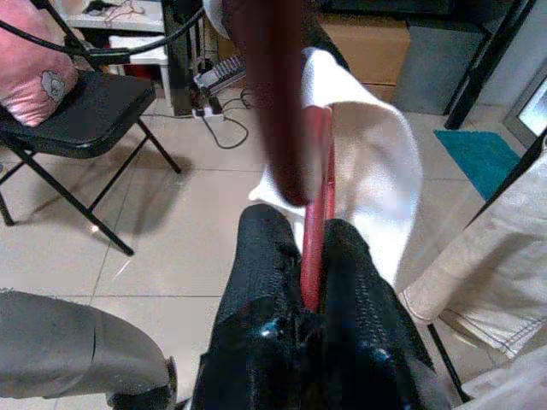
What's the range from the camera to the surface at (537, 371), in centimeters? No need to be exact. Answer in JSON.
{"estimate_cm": 48}

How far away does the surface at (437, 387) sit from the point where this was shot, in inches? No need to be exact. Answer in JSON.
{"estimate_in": 2}

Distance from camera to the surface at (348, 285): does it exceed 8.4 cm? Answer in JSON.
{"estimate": false}

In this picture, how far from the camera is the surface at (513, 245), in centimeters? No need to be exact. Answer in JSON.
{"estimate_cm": 44}

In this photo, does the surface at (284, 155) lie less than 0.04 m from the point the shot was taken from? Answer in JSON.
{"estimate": false}

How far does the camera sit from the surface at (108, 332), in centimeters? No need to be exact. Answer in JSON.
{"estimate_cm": 39}

